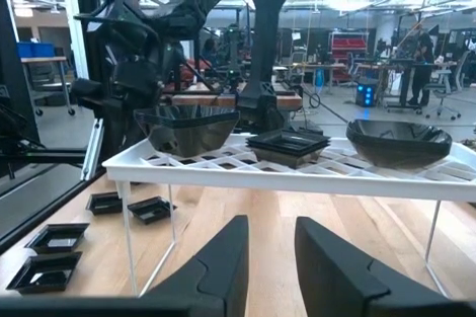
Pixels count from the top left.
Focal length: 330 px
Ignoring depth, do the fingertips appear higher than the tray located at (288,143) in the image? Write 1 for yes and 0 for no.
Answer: 0
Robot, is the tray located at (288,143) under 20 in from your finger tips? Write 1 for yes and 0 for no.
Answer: 1
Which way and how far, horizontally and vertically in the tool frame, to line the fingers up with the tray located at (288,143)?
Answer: right 1.3 in / down 0.9 in
